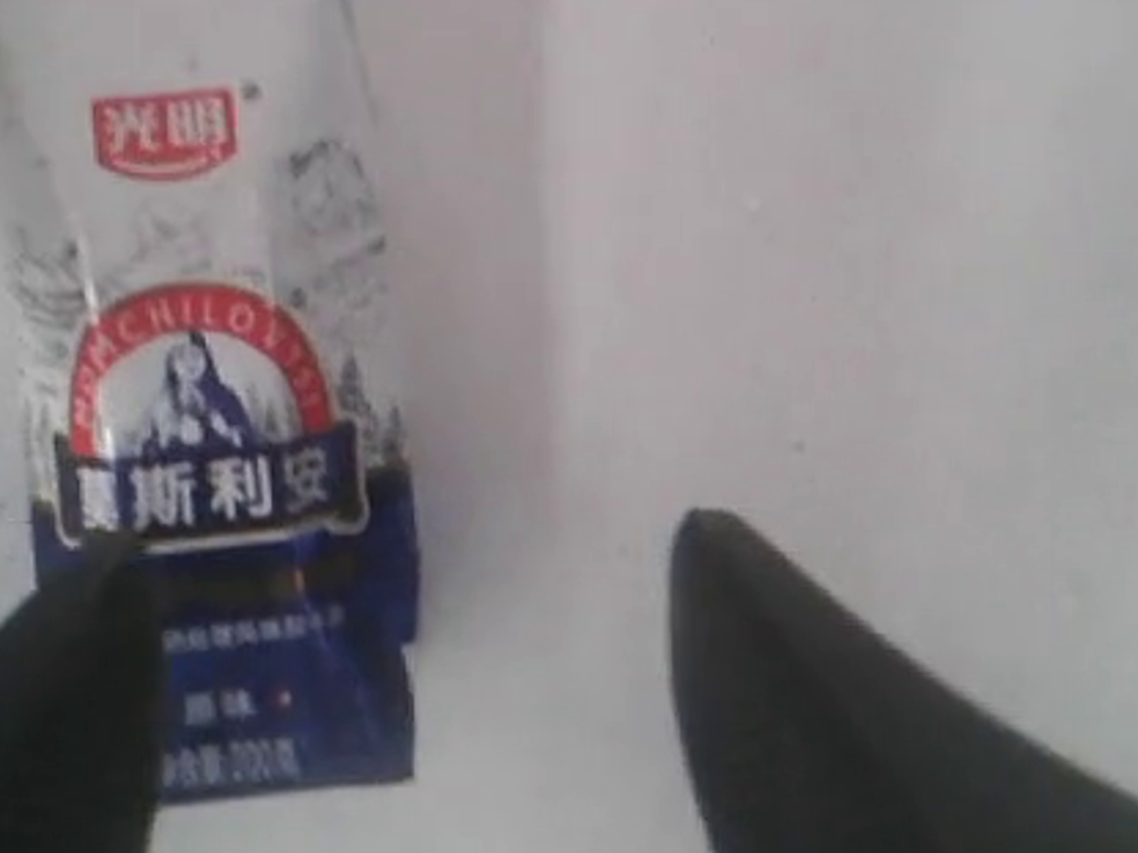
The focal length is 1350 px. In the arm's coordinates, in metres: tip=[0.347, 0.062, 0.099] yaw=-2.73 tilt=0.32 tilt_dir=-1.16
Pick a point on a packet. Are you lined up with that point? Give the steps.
Packet: at (193, 218)
Where the gripper would land: (376, 528)
Gap right in the image ≈ -0.024 m
Gap up in the image ≈ 0.039 m
Image right, in the arm's axes = (cos(yaw), sin(yaw)) = (cos(-2.73), sin(-2.73)) = (-0.916, -0.400)
Image up, in the arm's axes = (-sin(yaw), cos(yaw)) = (0.400, -0.916)
Move = gap right × image right + gap up × image up = -0.024 × (-0.916, -0.400) + 0.039 × (0.400, -0.916) = (0.038, -0.026) m
Goal = tip + move = (0.347, 0.062) + (0.038, -0.026) = (0.385, 0.036) m
Distance to move = √(0.038² + (-0.026)²) = 0.046 m
Lined up (within 0.02 m)? 0.046 ≥ 0.02, so no
